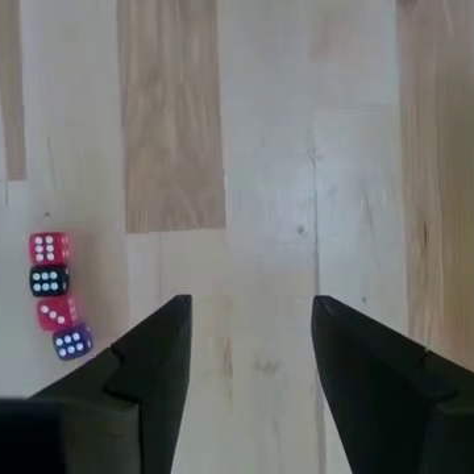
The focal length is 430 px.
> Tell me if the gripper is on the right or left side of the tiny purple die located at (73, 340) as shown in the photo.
right
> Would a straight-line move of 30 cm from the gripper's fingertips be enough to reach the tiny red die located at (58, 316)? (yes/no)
yes
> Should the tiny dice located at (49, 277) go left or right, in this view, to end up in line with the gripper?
right
